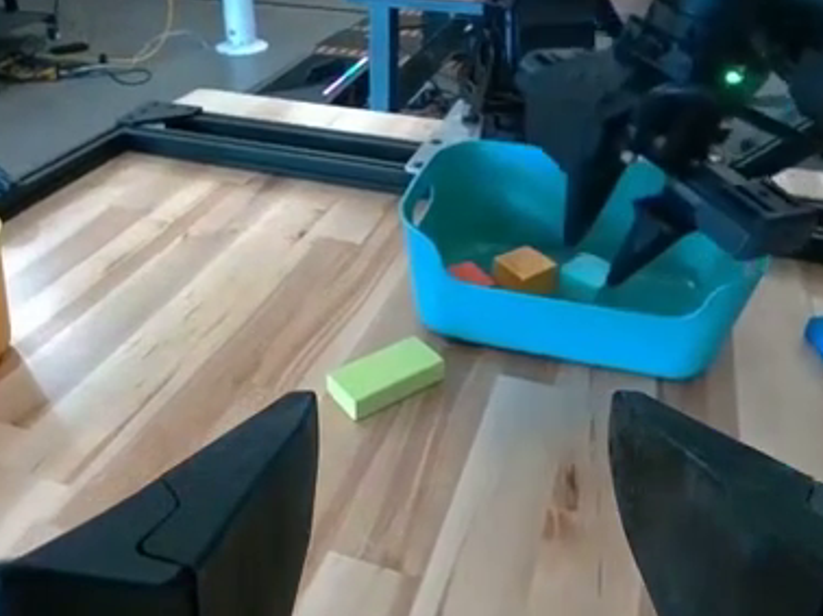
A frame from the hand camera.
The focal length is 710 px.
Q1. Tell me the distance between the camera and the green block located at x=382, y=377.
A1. 15 in from the camera.

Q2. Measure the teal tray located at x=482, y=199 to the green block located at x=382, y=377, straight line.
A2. They're about 7 in apart.

